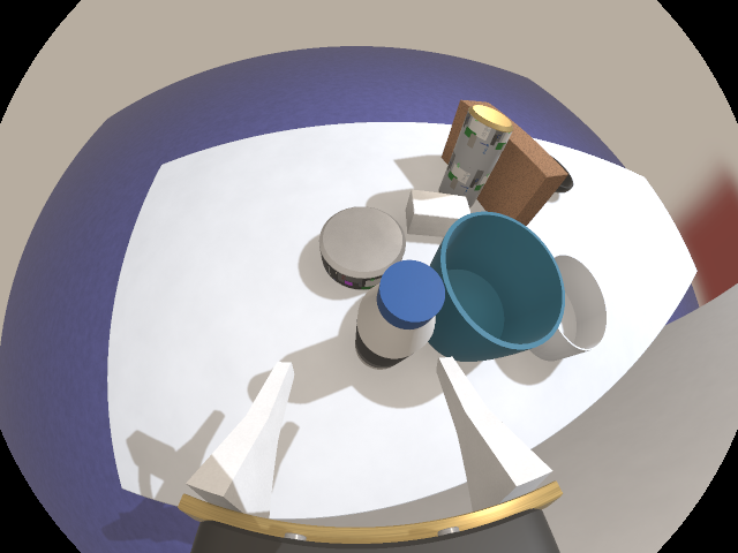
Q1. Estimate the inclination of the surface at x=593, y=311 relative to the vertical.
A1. Around 0 deg.

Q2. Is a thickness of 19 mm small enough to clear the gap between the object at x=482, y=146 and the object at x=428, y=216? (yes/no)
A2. No.

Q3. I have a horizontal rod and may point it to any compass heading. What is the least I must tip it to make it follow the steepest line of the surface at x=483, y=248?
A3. Around 87 deg.

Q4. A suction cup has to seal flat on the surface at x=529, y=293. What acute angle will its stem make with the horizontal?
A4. Around 3 deg.

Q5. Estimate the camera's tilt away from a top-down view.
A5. Around 27 deg.

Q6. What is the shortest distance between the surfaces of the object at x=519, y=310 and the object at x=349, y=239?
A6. Around 27 mm.

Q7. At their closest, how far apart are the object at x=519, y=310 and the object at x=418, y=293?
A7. Around 14 mm.

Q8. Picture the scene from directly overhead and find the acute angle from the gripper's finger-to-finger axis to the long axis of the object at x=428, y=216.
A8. Around 3 deg.

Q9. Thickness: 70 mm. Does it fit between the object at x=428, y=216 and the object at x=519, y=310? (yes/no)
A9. No.

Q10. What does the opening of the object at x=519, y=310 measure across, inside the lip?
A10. Around 108 mm.

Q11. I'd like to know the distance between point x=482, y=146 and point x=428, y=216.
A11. Around 98 mm.

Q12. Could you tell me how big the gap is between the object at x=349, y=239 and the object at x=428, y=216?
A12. Around 19 mm.

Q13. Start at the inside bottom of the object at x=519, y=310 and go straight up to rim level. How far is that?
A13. Around 88 mm.

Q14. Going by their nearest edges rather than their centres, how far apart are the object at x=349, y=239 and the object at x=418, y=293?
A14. Around 32 mm.

